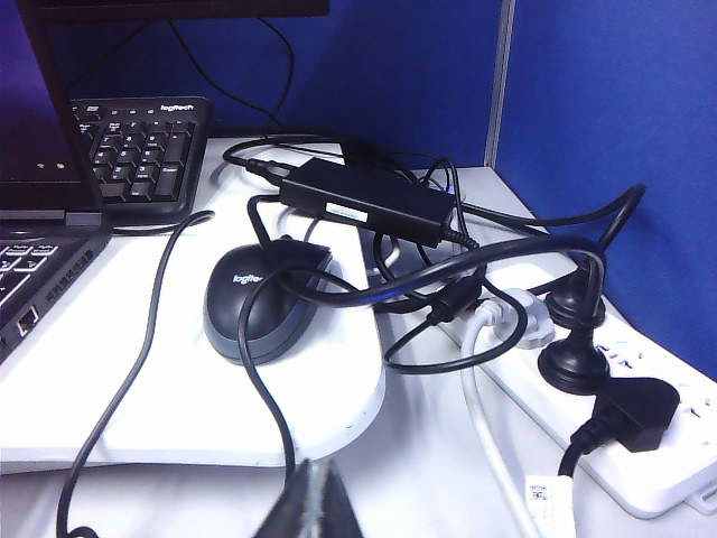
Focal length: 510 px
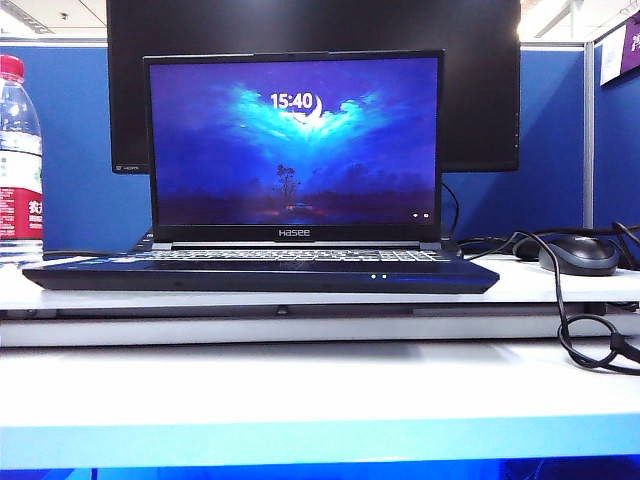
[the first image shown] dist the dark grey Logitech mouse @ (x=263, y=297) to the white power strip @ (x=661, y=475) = 8.3in
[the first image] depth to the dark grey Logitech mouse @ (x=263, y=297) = 10.1in
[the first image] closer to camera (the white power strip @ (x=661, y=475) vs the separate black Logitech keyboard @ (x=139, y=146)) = the white power strip
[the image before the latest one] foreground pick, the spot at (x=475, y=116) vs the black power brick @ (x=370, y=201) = the black power brick @ (x=370, y=201)
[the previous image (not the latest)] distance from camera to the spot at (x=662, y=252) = 13.5in
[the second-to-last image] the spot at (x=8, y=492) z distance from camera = 10.2in
